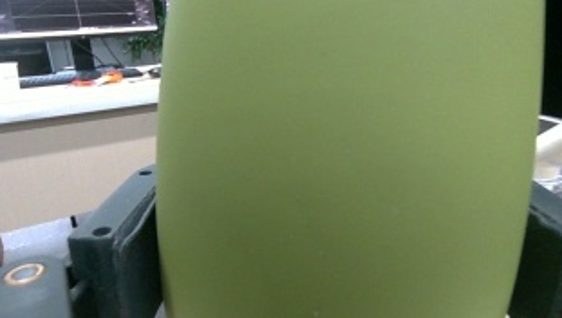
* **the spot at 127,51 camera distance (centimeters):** 318.3
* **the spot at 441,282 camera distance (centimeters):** 5.7
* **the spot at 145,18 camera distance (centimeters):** 160.9
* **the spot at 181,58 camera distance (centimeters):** 5.9
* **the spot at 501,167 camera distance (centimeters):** 5.5
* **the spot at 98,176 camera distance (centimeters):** 135.0
